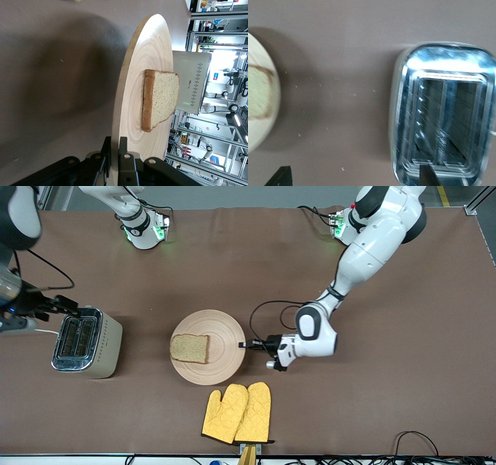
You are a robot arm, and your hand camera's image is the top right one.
<question>I want to know how far the toaster at x=444, y=123 is from the camera.</question>
<answer>approx. 34.3 cm</answer>
<question>Compute the depth of the spot at pixel x=472, y=18 in camera coordinates.</question>
<answer>approx. 48.4 cm</answer>
<question>does the spot at pixel x=290, y=185 sit closer to the lens than the spot at pixel x=286, y=64 does
Write 1 for yes and 0 for no.</question>
<answer>1</answer>
<question>If you measured from the camera, would the spot at pixel x=336, y=116 or the spot at pixel x=459, y=166 be closer?</question>
<answer>the spot at pixel x=459, y=166</answer>
<question>what is distance of the spot at pixel x=317, y=74 to the camera</question>
<answer>approx. 51.8 cm</answer>
<question>What's the spatial distance between the toaster at x=444, y=123 and the spot at pixel x=459, y=166?</question>
<answer>approx. 8.1 cm</answer>
<question>camera to the spot at pixel x=299, y=48 distance pls</question>
<answer>approx. 51.0 cm</answer>
<question>Calculate the distance from the spot at pixel x=286, y=64 to the spot at pixel x=299, y=48.</question>
<answer>approx. 5.1 cm</answer>
